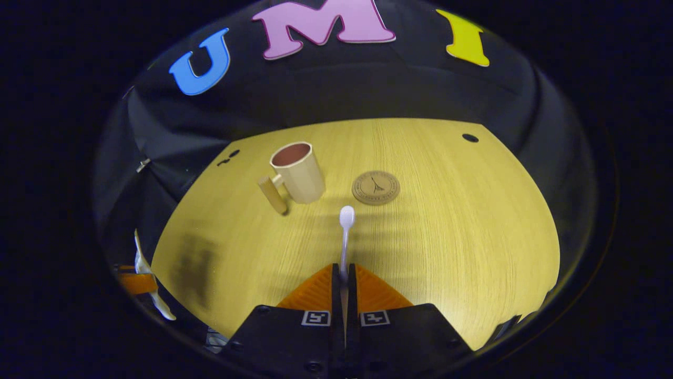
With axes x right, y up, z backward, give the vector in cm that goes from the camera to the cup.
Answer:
[-5.8, 1.2, -27.3]
